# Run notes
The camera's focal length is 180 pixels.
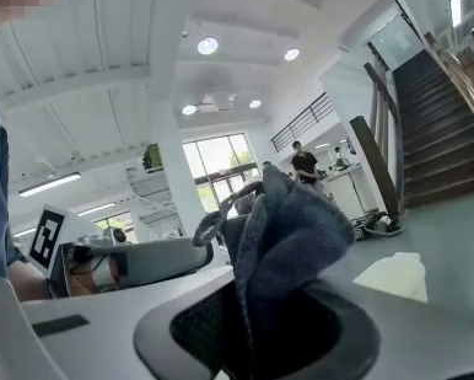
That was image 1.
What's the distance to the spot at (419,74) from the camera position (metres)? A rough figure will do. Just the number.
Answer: 2.4
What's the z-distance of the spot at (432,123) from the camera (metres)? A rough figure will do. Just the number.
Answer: 1.7
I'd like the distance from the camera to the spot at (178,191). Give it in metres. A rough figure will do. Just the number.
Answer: 2.0
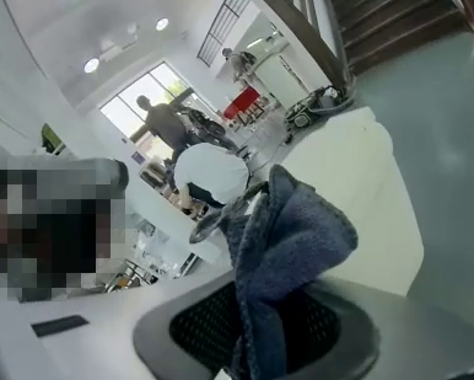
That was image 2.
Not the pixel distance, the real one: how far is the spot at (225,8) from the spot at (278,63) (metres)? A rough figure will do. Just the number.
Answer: 5.8
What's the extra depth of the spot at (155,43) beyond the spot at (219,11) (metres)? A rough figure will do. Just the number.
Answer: 0.9
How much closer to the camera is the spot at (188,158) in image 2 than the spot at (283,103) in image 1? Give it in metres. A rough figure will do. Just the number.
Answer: 6.5
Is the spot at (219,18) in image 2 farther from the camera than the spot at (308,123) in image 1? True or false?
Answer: false
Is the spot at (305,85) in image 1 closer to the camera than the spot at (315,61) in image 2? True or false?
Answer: false
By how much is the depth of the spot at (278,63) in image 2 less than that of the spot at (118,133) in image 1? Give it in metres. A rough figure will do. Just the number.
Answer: 1.0
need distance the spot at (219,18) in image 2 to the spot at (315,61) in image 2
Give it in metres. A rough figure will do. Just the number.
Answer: 6.3
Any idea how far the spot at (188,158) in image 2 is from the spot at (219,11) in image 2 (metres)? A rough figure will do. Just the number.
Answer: 6.9
